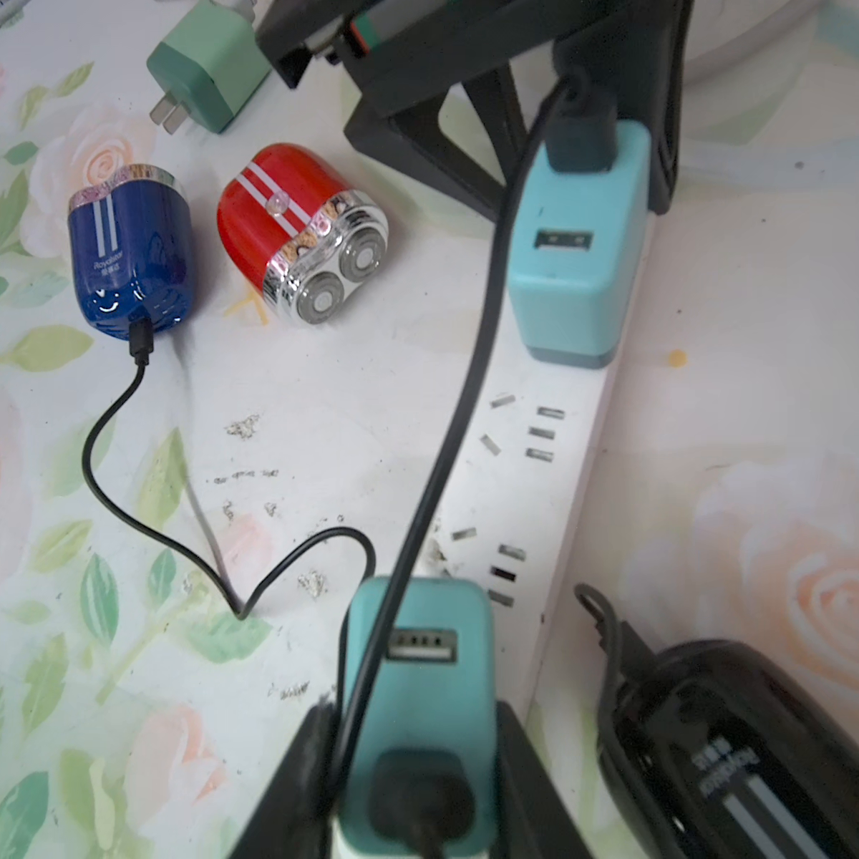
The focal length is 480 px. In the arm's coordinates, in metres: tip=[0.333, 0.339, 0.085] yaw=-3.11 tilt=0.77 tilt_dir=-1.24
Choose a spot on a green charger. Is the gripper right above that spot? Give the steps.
Green charger: at (207, 64)
Going straight down, the gripper lands at: (410, 724)
Error right in the image ~ -0.117 m
Error up in the image ~ 0.255 m
Image right, in the arm's axes = (cos(yaw), sin(yaw)) = (cos(-3.11), sin(-3.11)) = (-1.000, -0.032)
Image up, in the arm's axes = (-sin(yaw), cos(yaw)) = (0.032, -1.000)
Move = error right * image right + error up * image up = -0.117 * (-1.000, -0.032) + 0.255 * (0.032, -1.000) = (0.125, -0.251) m
New position = tip + move = (0.333, 0.339) + (0.125, -0.251) = (0.458, 0.088) m
Length of the move = sqrt(0.125**2 + (-0.251)**2) = 0.280 m
Lined up (within 0.02 m)? 0.280 >= 0.02, so no
